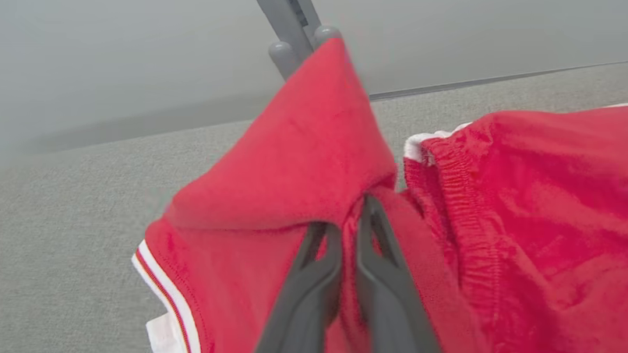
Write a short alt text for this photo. Red clothing with white trim is being handled by a grey gripper above a grey surface.
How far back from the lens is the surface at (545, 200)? 0.189 m
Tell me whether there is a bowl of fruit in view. No, there is no bowl of fruit in view.
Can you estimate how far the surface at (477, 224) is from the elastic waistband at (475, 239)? 0.008 m
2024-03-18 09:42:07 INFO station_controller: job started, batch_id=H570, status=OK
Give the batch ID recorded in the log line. H570
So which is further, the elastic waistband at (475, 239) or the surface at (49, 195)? the surface at (49, 195)
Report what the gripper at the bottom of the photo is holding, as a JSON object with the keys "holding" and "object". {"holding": true, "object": "red fabric"}
